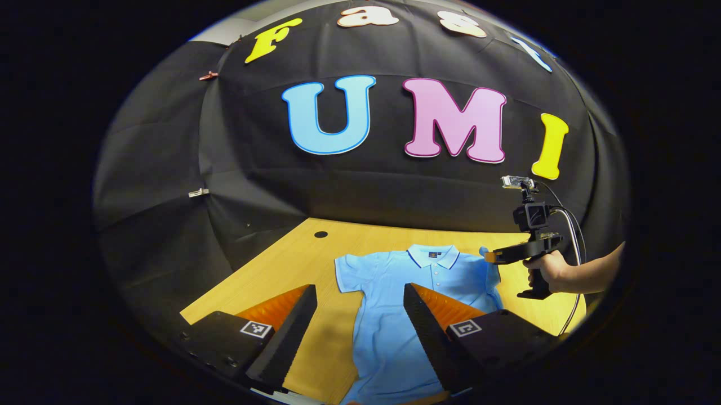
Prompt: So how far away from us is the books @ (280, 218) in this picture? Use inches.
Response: books not found

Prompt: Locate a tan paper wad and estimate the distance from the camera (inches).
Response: no tan paper wad visible

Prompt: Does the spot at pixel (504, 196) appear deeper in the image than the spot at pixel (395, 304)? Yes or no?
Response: yes

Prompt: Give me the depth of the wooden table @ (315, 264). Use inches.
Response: ~19.6 in

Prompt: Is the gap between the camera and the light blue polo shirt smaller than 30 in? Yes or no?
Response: yes

